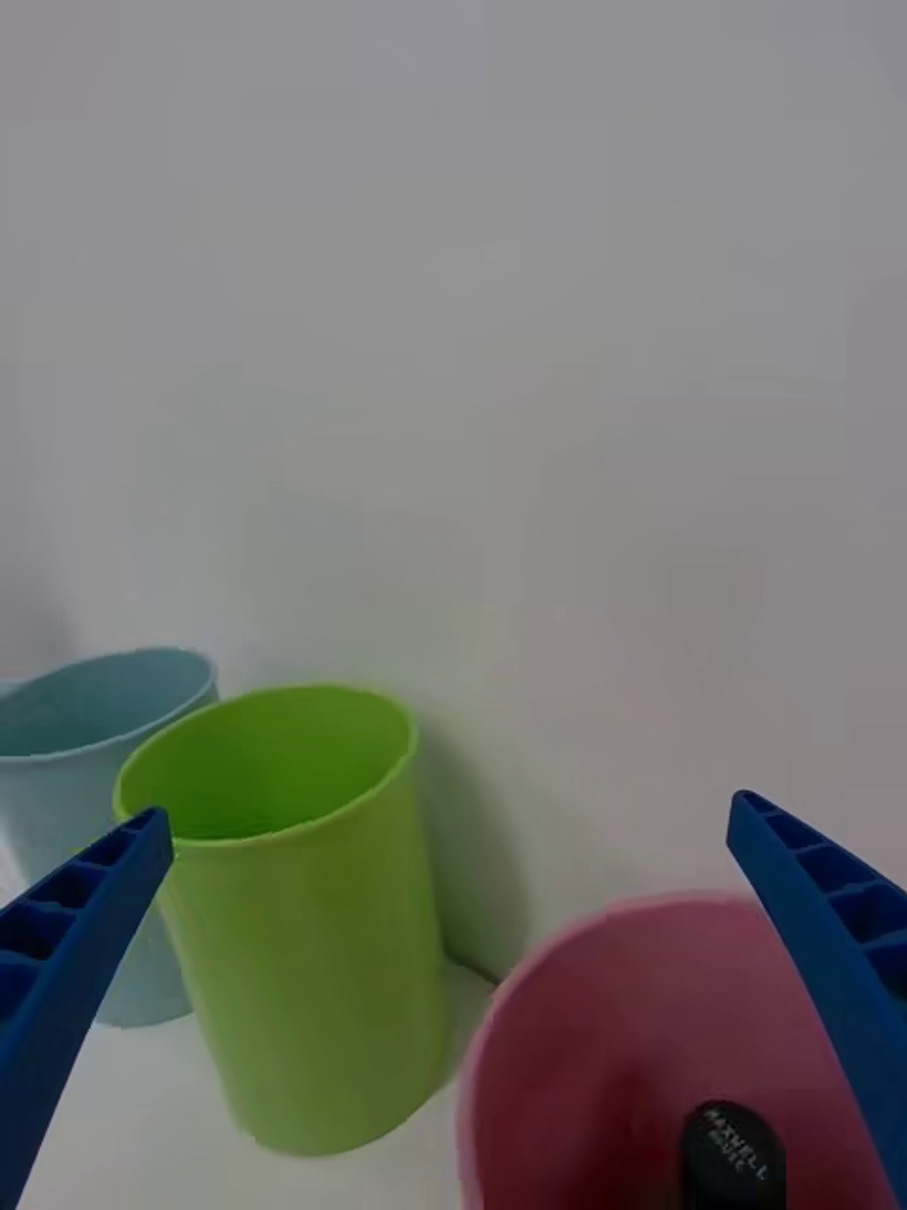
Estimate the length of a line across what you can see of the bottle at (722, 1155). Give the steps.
Actual size: about 3.0 cm
Edges: (681, 1155), (783, 1155)
Size in pixels = 783 - 681 = 102 px
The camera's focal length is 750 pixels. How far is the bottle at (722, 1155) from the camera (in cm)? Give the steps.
Depth = focal length * actual size / size in pixels = 750 * 3.0 / 102 = 22.1 cm
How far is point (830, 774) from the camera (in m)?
0.30
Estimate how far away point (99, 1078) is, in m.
0.48
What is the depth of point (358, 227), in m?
0.38
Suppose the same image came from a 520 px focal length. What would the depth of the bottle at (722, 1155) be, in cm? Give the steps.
Depth = focal length * actual size / size in pixels = 520 * 3.0 / 102 = 15.3 cm
